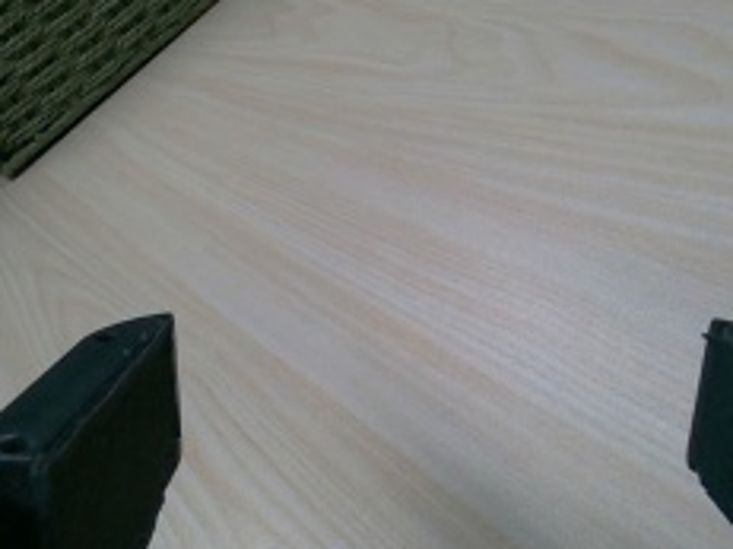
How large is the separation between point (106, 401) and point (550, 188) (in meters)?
0.152

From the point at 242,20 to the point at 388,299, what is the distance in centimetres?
26.0

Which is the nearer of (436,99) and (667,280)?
(667,280)

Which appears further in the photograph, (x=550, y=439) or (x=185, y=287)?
(x=185, y=287)

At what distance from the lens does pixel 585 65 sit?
0.226 m

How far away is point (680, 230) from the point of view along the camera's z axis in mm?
169

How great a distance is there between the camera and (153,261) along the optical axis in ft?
0.898

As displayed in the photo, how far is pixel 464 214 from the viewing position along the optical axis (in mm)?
208

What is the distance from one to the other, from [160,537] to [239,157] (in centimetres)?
16.6

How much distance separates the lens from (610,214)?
18.2 centimetres

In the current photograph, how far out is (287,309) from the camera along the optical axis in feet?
0.715

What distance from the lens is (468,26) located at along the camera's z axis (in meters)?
0.276

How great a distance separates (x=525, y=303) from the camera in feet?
0.579

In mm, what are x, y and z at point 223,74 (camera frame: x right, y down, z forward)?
(-73, -103, 359)

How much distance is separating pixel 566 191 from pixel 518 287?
3.4 cm

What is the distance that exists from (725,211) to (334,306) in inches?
4.24

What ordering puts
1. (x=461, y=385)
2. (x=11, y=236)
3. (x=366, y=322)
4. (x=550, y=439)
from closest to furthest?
(x=550, y=439)
(x=461, y=385)
(x=366, y=322)
(x=11, y=236)

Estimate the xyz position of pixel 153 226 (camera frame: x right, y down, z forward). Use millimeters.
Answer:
(-89, -20, 291)

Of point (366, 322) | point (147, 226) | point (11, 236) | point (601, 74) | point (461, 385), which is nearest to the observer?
point (461, 385)

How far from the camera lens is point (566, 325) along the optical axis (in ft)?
0.546

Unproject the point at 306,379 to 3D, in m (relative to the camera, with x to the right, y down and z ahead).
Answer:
(-0.017, 0.030, 0.195)

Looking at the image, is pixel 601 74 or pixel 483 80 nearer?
pixel 601 74

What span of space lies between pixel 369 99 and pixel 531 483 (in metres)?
0.177
